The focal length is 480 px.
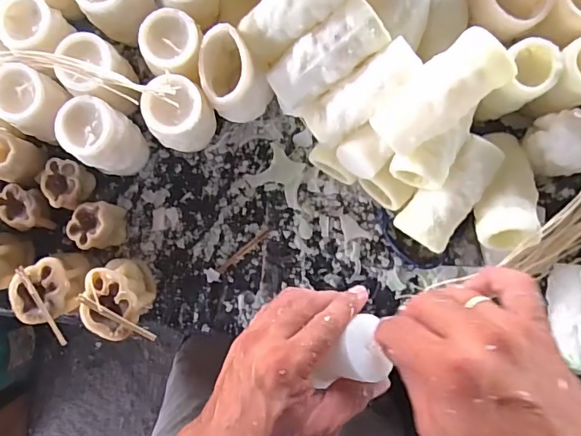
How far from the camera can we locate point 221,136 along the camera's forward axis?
0.549m

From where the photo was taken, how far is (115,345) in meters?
1.205

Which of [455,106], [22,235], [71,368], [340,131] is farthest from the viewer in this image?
[71,368]

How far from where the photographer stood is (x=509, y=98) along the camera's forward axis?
0.461 m

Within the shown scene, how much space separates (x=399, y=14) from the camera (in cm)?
45.8

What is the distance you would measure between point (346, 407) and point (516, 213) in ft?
0.837

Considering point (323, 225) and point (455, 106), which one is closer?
point (455, 106)

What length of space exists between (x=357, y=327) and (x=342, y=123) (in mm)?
207

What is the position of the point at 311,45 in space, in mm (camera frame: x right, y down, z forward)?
(19, -160, 442)

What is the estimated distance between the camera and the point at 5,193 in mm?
480

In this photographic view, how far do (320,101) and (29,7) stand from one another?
11.96 inches

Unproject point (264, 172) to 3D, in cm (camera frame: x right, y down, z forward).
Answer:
(-3.1, -5.3, 54.9)

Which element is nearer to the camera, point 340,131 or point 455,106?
point 455,106

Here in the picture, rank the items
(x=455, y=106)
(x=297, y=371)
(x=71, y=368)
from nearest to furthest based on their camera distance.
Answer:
(x=297, y=371)
(x=455, y=106)
(x=71, y=368)

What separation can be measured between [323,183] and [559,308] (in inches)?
10.31

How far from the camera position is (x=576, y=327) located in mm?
495

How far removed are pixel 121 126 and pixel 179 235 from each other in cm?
14.4

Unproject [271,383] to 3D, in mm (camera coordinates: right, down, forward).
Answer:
(-13, 102, 298)

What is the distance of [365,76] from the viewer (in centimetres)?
44.9

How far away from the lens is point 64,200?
48.4 centimetres

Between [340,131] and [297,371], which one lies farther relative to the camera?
[340,131]

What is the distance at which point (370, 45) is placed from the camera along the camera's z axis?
0.437 m

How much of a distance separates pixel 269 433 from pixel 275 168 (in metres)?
0.312
